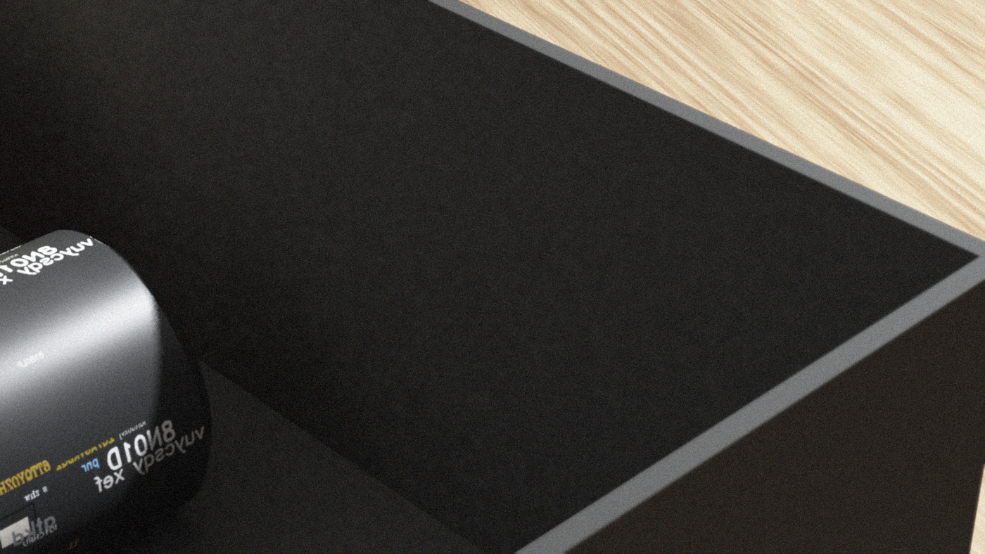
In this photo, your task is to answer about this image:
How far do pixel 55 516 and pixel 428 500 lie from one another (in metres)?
0.116

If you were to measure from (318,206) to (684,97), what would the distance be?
0.279 metres

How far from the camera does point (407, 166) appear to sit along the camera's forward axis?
567 millimetres

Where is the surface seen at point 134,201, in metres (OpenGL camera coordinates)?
(-0.115, 0.024, -0.682)

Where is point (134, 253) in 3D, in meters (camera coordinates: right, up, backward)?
(-0.117, 0.008, -0.695)

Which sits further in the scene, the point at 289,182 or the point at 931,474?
the point at 289,182

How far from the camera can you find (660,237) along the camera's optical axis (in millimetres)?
504

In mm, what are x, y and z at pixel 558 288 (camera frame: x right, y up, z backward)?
(17, -3, -540)

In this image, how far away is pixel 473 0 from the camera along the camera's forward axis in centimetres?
92.3

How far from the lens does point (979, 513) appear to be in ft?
2.073

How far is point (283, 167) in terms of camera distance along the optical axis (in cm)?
61.1

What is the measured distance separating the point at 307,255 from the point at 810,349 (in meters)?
0.188

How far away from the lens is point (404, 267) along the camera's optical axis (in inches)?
23.07

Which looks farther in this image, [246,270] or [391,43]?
[246,270]

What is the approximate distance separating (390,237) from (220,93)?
0.075 m

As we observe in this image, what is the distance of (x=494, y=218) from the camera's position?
1.797ft

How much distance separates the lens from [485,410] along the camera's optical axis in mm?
584

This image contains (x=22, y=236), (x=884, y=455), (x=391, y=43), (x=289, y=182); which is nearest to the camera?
(x=884, y=455)

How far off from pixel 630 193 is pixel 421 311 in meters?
0.102

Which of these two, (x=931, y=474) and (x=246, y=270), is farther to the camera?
(x=246, y=270)

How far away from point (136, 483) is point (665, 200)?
172mm

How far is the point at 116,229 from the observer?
69.8 cm

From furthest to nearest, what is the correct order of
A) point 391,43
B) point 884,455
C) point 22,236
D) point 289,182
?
point 22,236 → point 289,182 → point 391,43 → point 884,455
